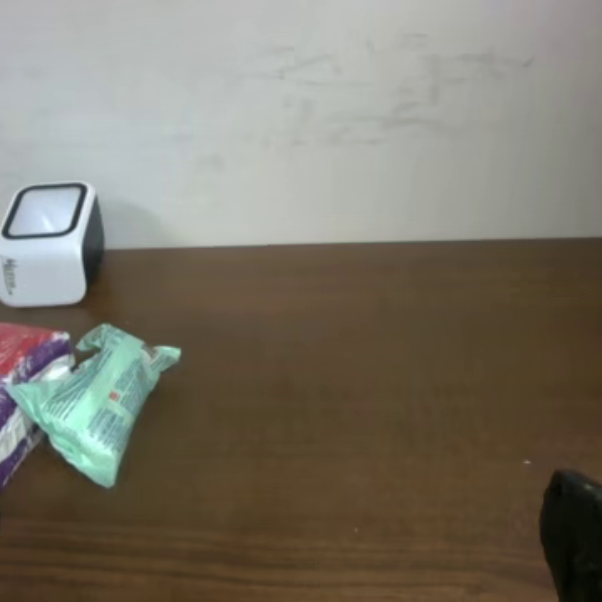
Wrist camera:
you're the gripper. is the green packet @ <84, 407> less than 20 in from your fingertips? yes
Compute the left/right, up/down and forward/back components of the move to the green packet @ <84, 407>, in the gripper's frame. 4.3 in to the left / 5.0 in down / 7.9 in forward
